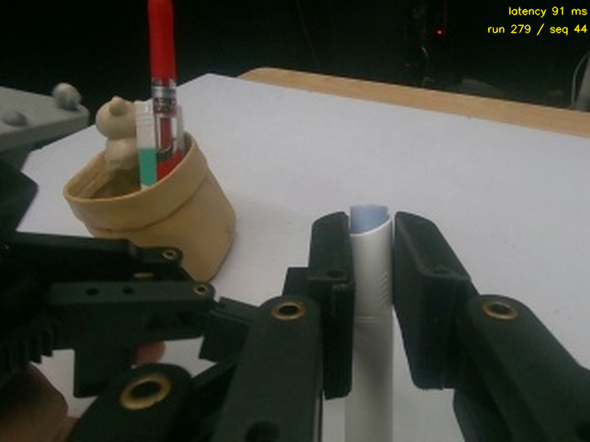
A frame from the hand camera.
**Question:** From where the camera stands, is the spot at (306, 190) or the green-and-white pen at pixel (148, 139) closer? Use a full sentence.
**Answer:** Looking at the spot at (306, 190) and the green-and-white pen at pixel (148, 139), the camera sits closer to the green-and-white pen at pixel (148, 139).

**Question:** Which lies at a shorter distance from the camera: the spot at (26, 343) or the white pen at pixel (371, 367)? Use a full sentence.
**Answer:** For the spot at (26, 343) versus the white pen at pixel (371, 367), closer to the camera is the white pen at pixel (371, 367).

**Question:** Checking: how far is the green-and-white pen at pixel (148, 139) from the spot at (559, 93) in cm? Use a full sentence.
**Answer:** The green-and-white pen at pixel (148, 139) and the spot at (559, 93) are 180 cm apart.

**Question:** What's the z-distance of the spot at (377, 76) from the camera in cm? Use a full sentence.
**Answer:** The camera's distance to the spot at (377, 76) comes out to 153 cm.

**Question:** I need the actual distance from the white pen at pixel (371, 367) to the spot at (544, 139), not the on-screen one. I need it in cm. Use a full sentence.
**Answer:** Measured point to point, the white pen at pixel (371, 367) and the spot at (544, 139) are 33 cm apart.

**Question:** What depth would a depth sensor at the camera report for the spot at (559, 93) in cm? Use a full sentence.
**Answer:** The camera's distance to the spot at (559, 93) comes out to 153 cm.

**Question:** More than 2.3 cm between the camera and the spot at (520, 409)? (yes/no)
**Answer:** yes

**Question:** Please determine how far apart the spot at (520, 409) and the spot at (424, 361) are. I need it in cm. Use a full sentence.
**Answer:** The direct distance between the spot at (520, 409) and the spot at (424, 361) works out to 3 cm.

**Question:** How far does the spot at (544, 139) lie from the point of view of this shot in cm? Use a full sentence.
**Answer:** The depth of the spot at (544, 139) is 32 cm.

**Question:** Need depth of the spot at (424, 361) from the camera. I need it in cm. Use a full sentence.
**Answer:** The camera sees the spot at (424, 361) at a depth of 7 cm.

